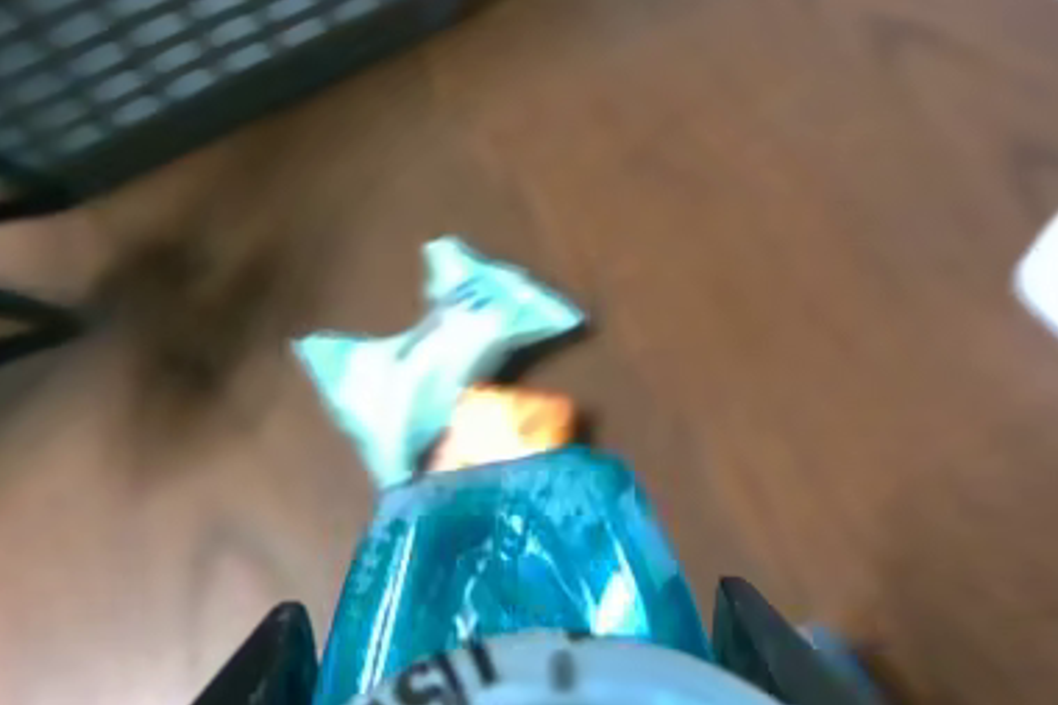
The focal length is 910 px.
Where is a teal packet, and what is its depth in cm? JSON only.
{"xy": [393, 380], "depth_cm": 42.6}
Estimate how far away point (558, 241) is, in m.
0.499
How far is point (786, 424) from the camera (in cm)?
42.9
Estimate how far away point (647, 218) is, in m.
0.498
